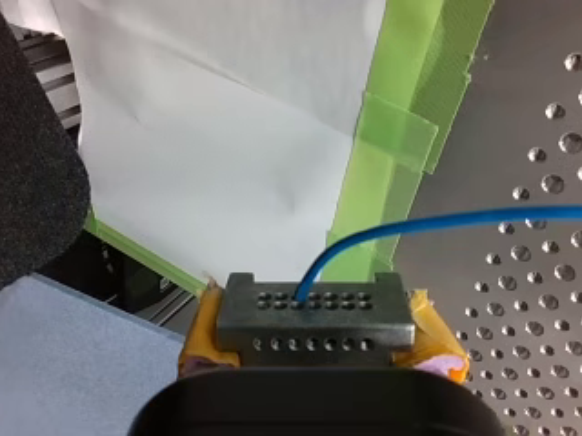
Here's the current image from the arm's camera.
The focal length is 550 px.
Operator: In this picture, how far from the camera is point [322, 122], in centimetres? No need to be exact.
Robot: 28 cm
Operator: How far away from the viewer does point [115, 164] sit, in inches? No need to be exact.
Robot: 18 in
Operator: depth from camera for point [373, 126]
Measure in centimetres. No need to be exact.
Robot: 26 cm
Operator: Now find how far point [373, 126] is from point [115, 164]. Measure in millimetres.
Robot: 261 mm
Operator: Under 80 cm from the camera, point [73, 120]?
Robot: Yes
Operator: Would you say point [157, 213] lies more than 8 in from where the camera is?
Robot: Yes
